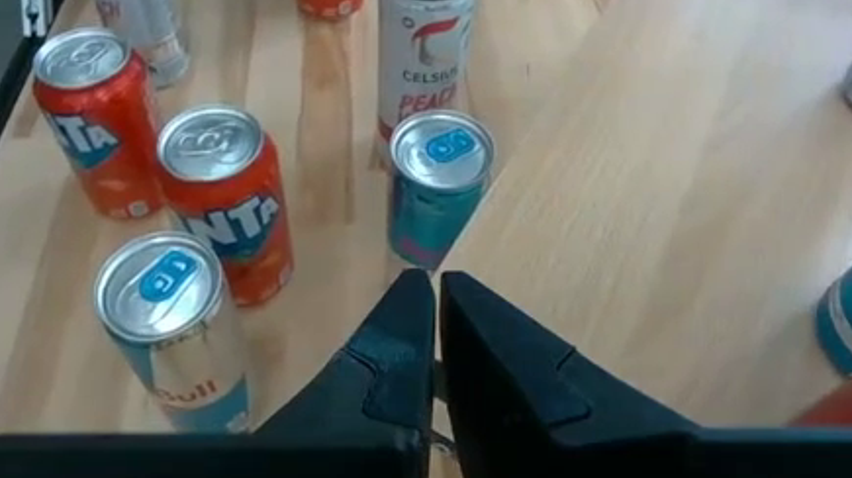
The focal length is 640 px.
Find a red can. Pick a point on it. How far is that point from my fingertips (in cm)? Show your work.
Where the fingertips would meet: at (450, 303), depth ~ 10.9 cm
Red can: at (93, 95), depth ~ 35.7 cm
Ahead = object depth - fingertip depth = 35.7 - 10.9 = 24.8 cm
Right of the fingertips ~ -17.7 cm
Down from the fingertips ~ -7.4 cm
Distance = sqrt(ahead**2 + right**2 + down**2) = sqrt(24.8**2 + (-17.7)**2 + (-7.4)**2) = 31.4 cm
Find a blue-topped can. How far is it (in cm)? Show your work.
Pixel: (163, 300)
Edge pixels: (125, 355), (235, 320)
Span in the image = sqrt((235 - 125)**2 + (355 - 320)**2) = 115 px
Physical span ~ 4.6 cm
Distance from the camera = focal length * physical span / span in the image = 640 * 4.6 / 115 = 25.6 cm
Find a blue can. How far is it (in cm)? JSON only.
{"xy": [441, 149], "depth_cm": 31.3}
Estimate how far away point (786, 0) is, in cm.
38.1
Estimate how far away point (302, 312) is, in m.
0.401
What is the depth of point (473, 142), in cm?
31.6
